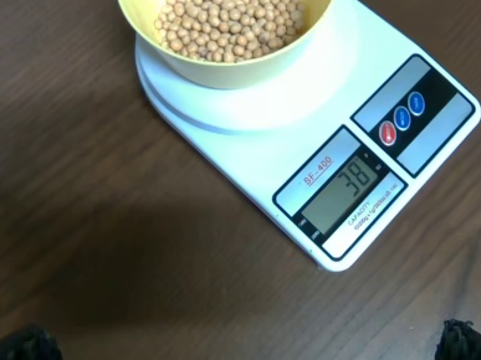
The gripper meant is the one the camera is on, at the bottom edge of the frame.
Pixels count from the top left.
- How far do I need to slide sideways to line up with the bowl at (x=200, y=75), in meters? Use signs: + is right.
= -0.026
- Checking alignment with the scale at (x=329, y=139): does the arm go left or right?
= right
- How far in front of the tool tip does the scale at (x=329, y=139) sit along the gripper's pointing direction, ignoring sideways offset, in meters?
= 0.174
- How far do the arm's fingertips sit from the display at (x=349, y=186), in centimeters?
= 17.0
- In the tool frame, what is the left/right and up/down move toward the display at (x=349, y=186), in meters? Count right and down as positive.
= (0.061, 0.025)
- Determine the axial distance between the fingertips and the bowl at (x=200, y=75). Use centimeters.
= 15.1
